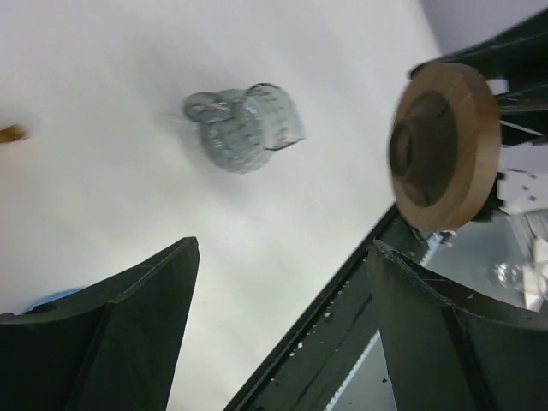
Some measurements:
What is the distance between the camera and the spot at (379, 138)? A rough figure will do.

619mm.

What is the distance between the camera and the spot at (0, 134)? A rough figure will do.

308mm.

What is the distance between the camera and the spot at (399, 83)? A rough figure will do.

658mm.

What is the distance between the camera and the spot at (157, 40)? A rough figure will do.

399mm.

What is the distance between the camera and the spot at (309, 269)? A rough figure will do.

516mm.

